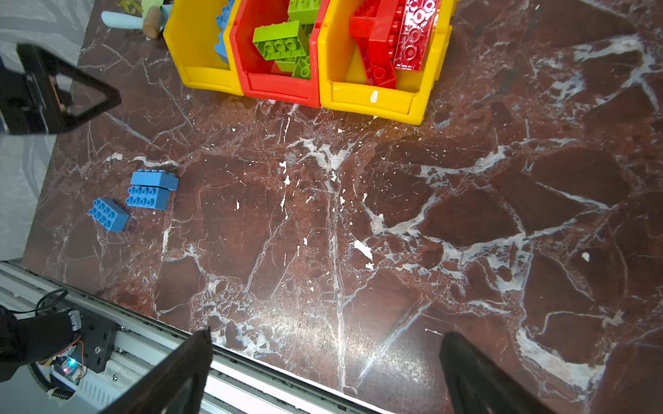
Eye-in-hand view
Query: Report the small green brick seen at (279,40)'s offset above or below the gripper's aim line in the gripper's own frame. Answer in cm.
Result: Up: 13.2 centimeters.
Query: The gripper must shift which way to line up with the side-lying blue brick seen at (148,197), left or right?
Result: Left.
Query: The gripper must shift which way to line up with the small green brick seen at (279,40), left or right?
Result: Left.
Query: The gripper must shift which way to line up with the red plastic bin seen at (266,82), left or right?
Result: Left.
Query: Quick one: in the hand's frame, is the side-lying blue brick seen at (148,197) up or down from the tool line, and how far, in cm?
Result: Down: 6.5 centimeters.
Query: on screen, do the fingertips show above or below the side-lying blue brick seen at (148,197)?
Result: Below.
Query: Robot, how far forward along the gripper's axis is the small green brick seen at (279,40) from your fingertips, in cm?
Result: 28.9 centimeters.
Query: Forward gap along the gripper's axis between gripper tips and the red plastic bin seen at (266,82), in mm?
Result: 280 millimeters.
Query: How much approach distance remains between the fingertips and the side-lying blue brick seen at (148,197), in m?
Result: 0.280 meters.
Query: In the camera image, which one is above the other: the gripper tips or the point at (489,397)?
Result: The gripper tips.
